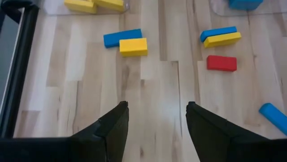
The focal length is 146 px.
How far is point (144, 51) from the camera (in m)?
0.326
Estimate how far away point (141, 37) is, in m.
0.339
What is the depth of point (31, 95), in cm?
32.8
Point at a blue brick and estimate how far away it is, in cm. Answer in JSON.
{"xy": [122, 38], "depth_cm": 34.0}
